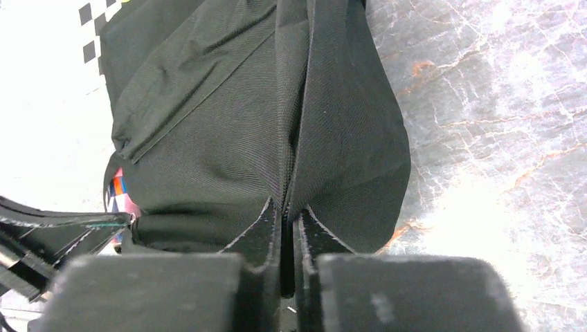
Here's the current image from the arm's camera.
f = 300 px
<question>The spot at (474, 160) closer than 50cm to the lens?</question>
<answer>Yes.</answer>
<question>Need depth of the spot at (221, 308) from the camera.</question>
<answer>3.1cm.</answer>
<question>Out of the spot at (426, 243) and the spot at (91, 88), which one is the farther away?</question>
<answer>The spot at (91, 88).</answer>
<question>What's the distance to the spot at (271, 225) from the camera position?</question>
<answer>10.2cm.</answer>
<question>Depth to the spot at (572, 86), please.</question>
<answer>24.0cm.</answer>
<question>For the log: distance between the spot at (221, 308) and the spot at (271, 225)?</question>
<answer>7.1cm.</answer>
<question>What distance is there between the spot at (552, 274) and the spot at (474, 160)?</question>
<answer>10.6cm.</answer>
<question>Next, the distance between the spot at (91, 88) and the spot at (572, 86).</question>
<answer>64.8cm.</answer>
